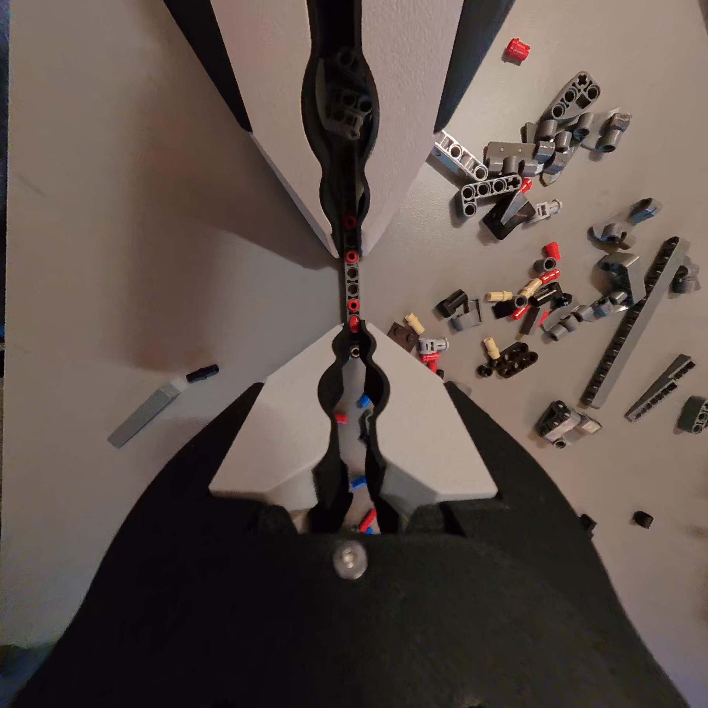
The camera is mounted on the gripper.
Q1. How far away from the viewer does the spot at pixel 617,131 sit? In centimetres, please.
A1. 14.6

Q2. Given the spot at pixel 681,401 and the spot at pixel 77,117, return the one farther from the camera.
A2. spot at pixel 681,401

Q3. Is the spot at pixel 387,249 less than 7 centimeters away from where the picture was taken? Reply YES or NO.
A3. NO.

Q4. For this image, determine the depth of the spot at pixel 76,235. In centimetres, please.
A4. 14.5

Q5. I want to know how far the spot at pixel 13,243 is from the spot at pixel 76,235. In centimetres, please.
A5. 2.9

Q6. The spot at pixel 548,337 — depth? In centimetres, please.
A6. 17.4

Q7. From the camera, how far is the spot at pixel 13,243? In centimetres, please.
A7. 14.3

